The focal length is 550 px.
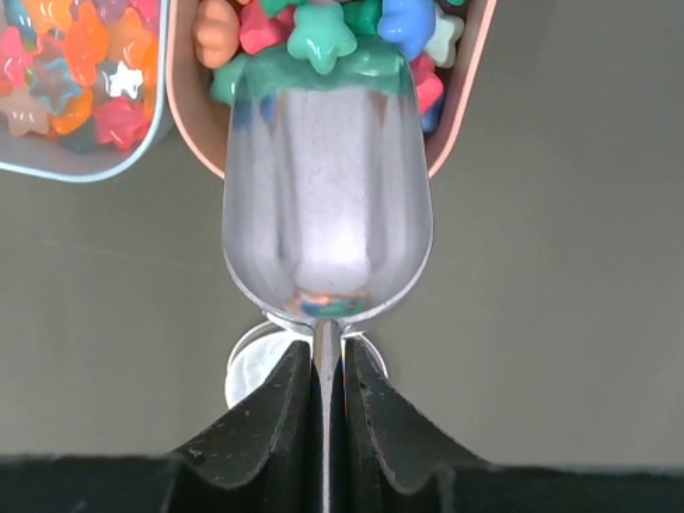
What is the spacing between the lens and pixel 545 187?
9.48 inches

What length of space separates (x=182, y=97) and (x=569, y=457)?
280 mm

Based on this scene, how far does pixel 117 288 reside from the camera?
27.3cm

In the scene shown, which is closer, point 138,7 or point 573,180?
point 138,7

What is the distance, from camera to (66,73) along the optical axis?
0.695 ft

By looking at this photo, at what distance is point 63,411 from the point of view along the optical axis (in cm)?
31.2

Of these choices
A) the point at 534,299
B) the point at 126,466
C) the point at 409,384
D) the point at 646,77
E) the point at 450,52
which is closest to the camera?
the point at 126,466

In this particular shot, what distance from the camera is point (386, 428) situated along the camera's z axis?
8.3 centimetres

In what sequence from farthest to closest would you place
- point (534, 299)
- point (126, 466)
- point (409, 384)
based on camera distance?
point (409, 384) → point (534, 299) → point (126, 466)

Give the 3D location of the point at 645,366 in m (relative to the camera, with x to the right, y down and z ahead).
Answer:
(0.157, 0.057, 0.281)

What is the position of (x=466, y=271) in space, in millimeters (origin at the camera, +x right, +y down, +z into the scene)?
(59, 7, 261)

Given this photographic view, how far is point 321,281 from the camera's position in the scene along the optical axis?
13.7cm

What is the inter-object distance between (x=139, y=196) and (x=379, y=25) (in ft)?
0.44

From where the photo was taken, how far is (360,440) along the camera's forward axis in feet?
0.26

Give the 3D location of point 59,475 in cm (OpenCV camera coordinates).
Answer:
(-1.7, 1.3, 3.3)

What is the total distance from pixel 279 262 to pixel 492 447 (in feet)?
0.74

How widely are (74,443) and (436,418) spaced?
0.705 ft

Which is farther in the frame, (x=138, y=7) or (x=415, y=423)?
(x=138, y=7)

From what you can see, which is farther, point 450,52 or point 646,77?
point 646,77

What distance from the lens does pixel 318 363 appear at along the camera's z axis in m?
0.12

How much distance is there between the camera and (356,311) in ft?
0.46

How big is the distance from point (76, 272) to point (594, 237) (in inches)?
9.79

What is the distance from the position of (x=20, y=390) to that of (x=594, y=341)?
31.4 cm
